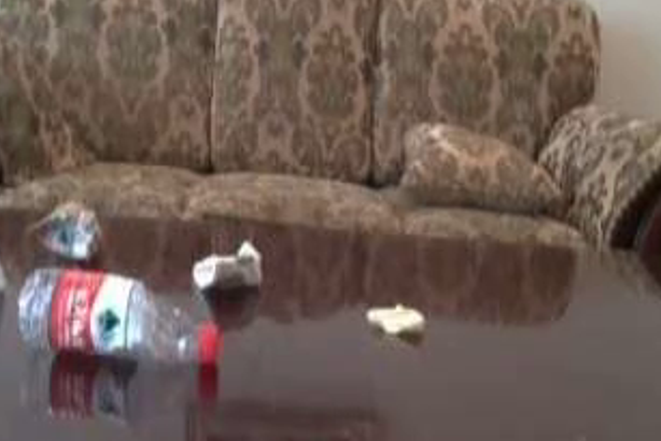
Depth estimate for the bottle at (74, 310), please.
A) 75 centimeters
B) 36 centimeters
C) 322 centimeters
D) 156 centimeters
A

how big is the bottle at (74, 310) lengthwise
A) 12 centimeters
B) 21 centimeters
B

